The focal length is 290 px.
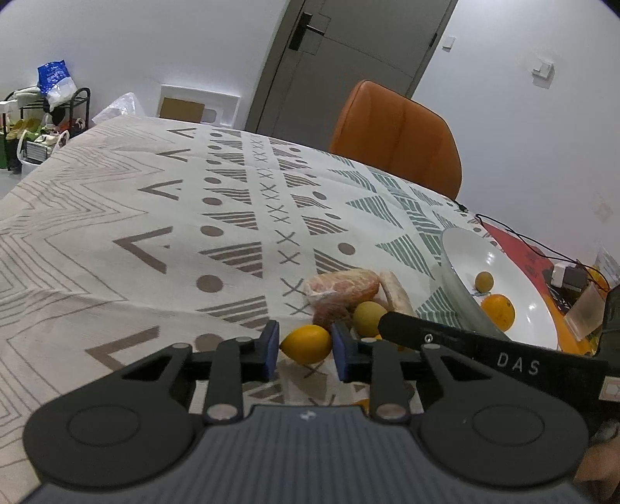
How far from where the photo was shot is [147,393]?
0.060 m

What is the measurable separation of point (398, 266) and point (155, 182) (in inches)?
9.94

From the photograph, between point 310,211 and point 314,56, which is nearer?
point 310,211

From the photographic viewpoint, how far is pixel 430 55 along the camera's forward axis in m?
1.283

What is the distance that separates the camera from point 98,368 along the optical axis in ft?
0.371

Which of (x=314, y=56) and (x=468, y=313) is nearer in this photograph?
(x=468, y=313)

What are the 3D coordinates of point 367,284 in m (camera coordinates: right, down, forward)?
(0.045, 0.019, 0.213)

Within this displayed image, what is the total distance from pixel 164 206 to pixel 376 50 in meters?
1.616

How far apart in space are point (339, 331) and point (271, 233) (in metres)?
0.128

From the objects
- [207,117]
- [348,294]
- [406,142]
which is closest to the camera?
[348,294]

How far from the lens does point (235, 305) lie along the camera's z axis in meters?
0.182

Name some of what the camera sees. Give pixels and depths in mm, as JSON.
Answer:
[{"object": "tablecloth", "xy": [116, 233], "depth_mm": 179}]

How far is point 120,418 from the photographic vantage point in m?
0.048

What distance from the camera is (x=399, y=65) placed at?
4.404 ft

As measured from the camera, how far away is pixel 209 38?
1.099 m

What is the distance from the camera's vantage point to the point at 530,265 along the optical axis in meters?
0.525

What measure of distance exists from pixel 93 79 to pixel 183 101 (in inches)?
24.11

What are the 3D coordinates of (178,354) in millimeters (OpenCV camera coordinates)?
(-43, 32, 86)
